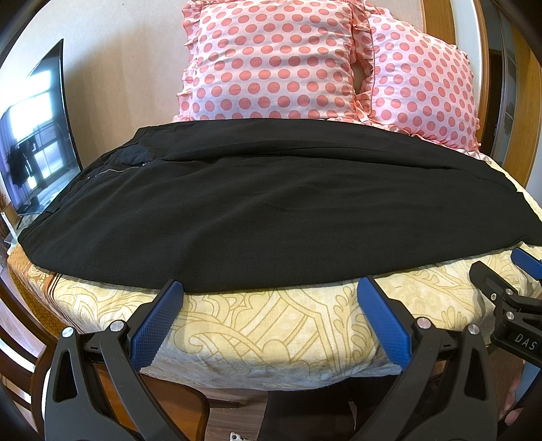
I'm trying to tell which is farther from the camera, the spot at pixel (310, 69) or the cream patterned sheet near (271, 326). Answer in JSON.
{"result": "spot at pixel (310, 69)"}
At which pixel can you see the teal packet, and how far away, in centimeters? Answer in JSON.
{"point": null, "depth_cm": null}
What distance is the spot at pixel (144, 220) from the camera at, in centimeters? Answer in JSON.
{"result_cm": 15.6}
